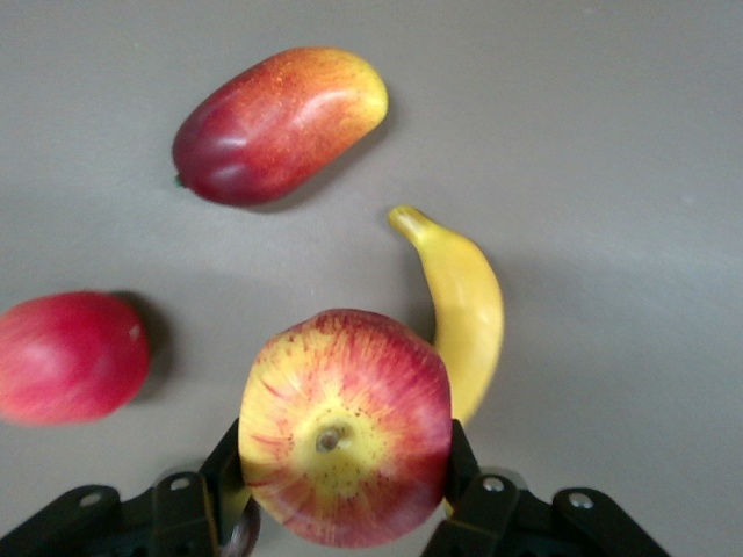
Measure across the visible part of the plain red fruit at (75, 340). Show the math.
True size ≈ 6.9 cm
Opposite edges: (75, 293), (75, 422)
Size in the image = 422 - 293 = 129 px
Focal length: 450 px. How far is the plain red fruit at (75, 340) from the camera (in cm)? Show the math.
Depth = focal length × true size / size in the image = 450 × 6.9 / 129 = 24.1 cm
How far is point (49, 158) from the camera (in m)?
0.280
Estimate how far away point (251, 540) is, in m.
0.257
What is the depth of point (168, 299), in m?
0.286
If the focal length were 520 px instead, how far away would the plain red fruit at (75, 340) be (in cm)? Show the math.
Depth = focal length × true size / size in the image = 520 × 6.9 / 129 = 27.8 cm
